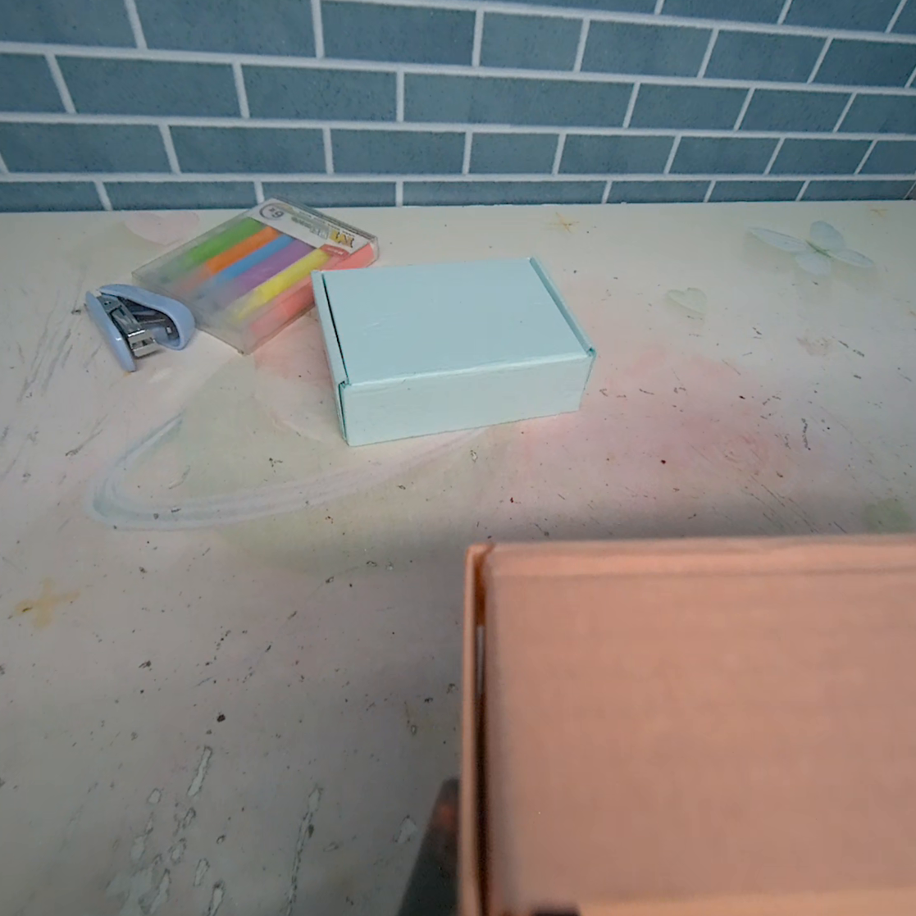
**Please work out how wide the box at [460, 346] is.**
15.2 centimetres

